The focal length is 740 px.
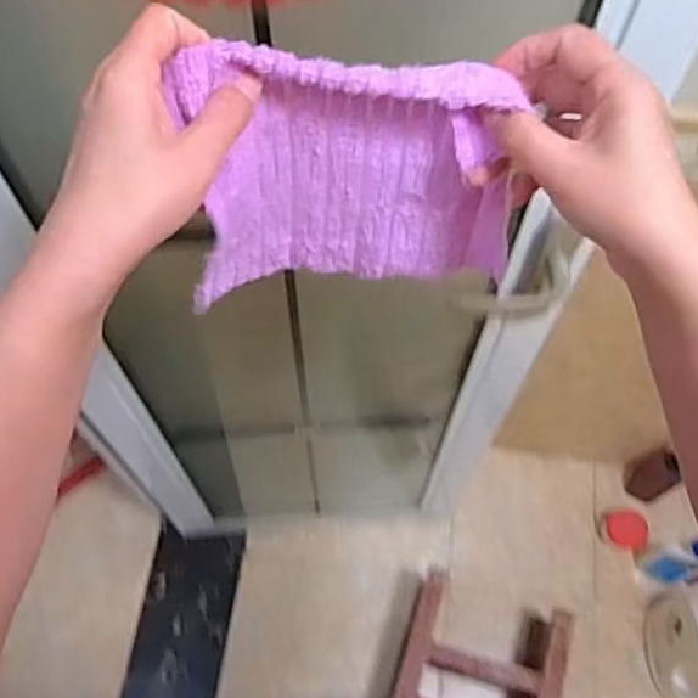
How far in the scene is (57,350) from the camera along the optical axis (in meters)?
0.328

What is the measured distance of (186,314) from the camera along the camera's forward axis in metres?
1.536

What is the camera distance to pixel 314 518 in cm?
144.2

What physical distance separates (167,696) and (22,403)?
1.130 m

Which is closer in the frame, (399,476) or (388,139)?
(388,139)

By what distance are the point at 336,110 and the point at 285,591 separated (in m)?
1.153

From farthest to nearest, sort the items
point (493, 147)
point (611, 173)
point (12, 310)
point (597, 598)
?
point (597, 598) → point (493, 147) → point (611, 173) → point (12, 310)

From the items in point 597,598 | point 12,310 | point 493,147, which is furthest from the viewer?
point 597,598

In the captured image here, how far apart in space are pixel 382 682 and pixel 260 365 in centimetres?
67.2

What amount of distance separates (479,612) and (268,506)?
18.07 inches

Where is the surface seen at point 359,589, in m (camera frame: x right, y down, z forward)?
(0.021, 0.463, 1.391)

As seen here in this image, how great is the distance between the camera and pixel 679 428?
1.257 feet

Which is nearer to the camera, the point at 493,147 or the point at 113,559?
the point at 493,147

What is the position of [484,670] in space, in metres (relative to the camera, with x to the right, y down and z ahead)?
(0.227, 0.538, 1.195)

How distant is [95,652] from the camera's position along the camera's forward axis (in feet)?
4.304

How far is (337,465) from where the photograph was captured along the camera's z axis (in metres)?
1.476

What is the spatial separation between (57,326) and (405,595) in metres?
1.192

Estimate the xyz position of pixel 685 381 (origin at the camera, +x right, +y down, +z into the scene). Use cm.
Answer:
(16.7, 1.7, 36.6)

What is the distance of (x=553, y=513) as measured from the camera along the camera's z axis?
1.462 m

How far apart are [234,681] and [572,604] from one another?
0.656 metres

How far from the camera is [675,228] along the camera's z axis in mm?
347

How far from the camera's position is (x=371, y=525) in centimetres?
144.6

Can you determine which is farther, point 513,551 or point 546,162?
point 513,551
